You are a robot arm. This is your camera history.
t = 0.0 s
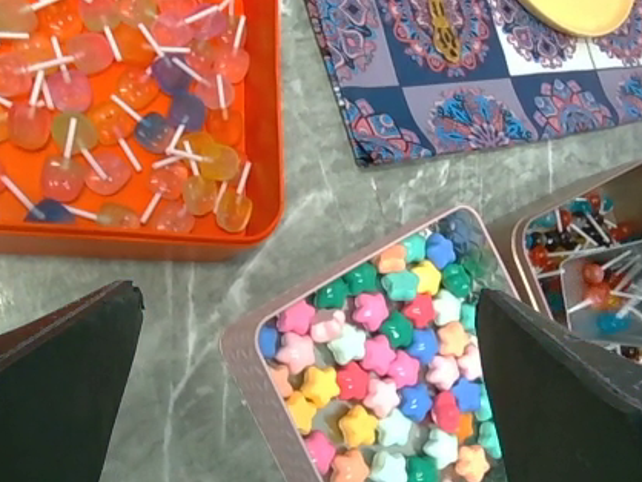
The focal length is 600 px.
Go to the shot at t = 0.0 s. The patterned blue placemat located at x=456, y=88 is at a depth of 45.5 cm.
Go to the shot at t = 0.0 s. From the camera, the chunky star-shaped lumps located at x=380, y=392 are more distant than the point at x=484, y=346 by 21.5 cm.
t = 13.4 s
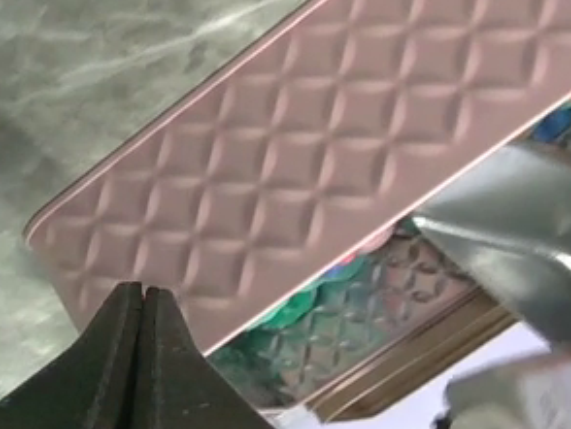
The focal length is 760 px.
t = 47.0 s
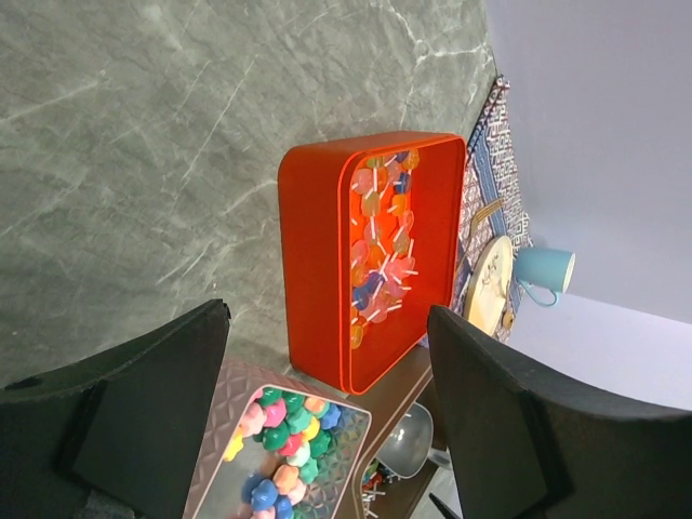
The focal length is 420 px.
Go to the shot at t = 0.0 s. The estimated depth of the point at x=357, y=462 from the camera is 34.3 cm.
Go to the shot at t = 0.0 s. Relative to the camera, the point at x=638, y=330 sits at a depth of 39.0 cm.
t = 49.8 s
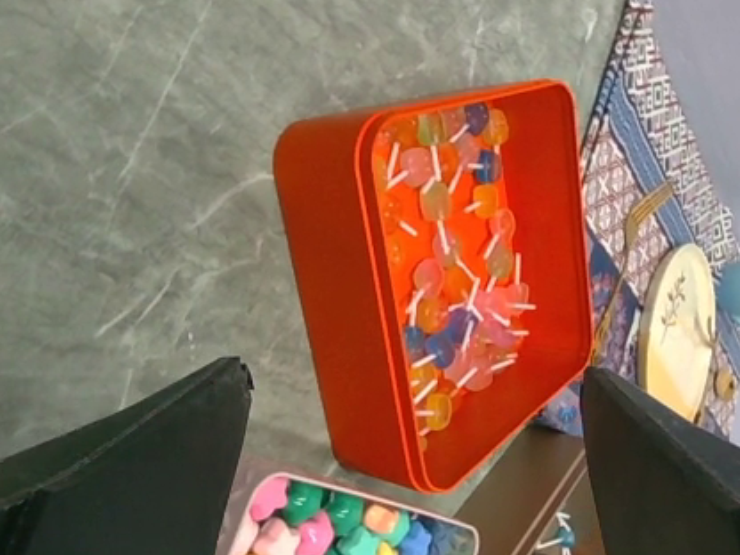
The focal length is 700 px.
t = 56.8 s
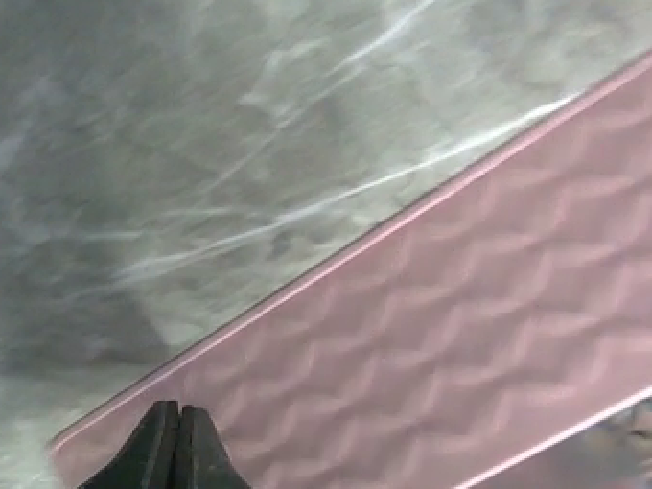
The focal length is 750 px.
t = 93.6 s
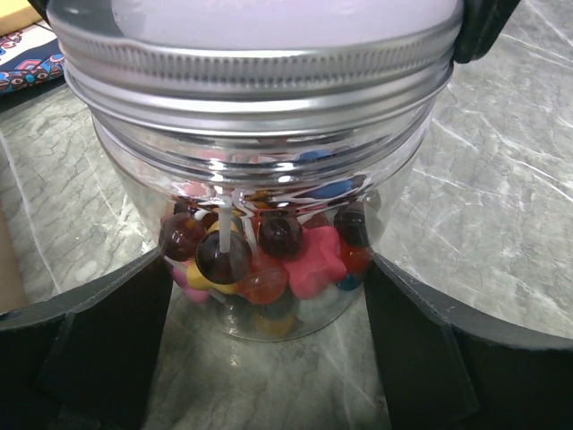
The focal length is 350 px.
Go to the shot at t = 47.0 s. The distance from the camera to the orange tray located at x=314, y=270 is 29.2 cm.
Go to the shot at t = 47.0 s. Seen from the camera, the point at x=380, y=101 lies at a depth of 36.1 cm.
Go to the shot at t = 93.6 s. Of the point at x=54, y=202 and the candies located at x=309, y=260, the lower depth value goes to the candies located at x=309, y=260.
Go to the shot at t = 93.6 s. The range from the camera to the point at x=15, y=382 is 6.1 cm.
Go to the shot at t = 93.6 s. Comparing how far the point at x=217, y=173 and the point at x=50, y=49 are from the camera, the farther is the point at x=50, y=49.
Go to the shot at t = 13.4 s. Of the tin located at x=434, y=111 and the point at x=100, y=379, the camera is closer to the point at x=100, y=379.
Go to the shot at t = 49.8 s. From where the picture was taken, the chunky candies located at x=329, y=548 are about 34.4 cm away.
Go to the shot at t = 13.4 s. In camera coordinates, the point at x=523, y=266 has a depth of 29.1 cm.
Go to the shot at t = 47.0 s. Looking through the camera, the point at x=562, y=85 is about 56.0 cm away.
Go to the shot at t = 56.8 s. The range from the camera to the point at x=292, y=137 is 11.6 cm.
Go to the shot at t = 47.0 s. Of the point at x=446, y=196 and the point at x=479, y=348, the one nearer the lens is the point at x=479, y=348.
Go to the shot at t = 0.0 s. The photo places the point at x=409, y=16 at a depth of 44.5 cm.
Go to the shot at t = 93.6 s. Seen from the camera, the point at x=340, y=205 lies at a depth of 7.8 cm.
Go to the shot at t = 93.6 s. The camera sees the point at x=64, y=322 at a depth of 7.4 cm.
